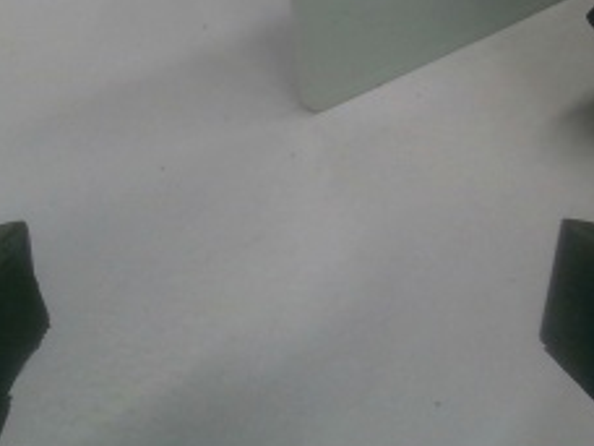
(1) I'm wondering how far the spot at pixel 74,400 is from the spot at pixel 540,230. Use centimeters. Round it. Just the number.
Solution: 15
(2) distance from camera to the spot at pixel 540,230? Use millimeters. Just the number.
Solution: 186
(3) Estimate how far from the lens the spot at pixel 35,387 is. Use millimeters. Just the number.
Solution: 132
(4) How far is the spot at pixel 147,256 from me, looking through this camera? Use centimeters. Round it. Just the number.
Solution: 16
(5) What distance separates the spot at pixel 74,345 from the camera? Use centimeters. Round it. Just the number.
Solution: 14
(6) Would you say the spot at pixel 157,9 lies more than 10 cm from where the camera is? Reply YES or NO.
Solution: YES
